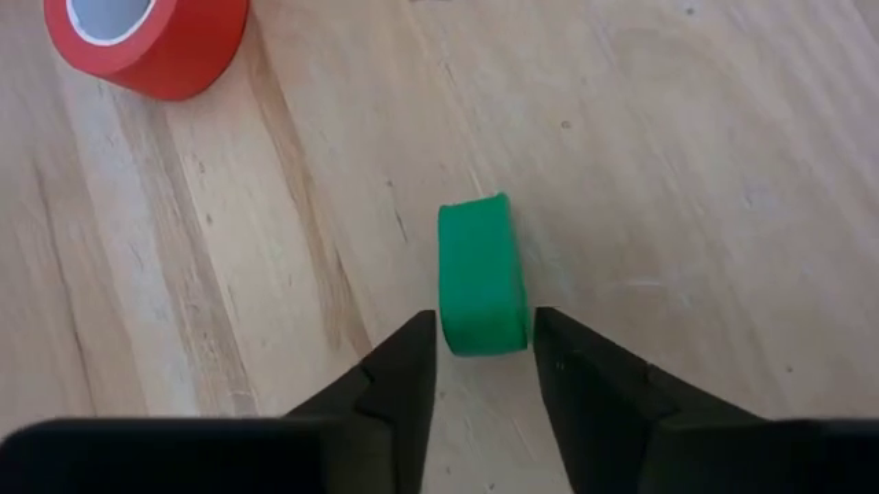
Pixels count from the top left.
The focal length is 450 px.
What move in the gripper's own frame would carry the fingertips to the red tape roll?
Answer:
The red tape roll is 0.099m left, 0.068m up and 0.049m forward.
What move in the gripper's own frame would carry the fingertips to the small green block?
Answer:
The small green block is 0.001m left, 0.015m up and 0.005m back.
